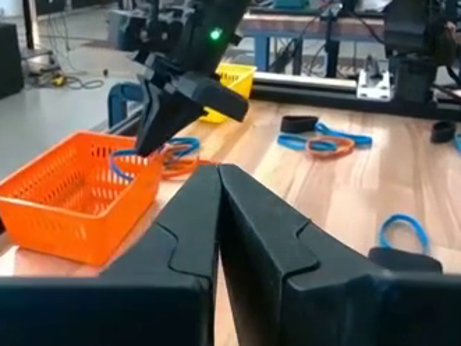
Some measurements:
Planning a pinch grasp on the orange basket at <57, 229>: how wide is it?
15.4 cm.

What's the camera depth reading for the orange basket at <57, 229>?
36.0 cm.

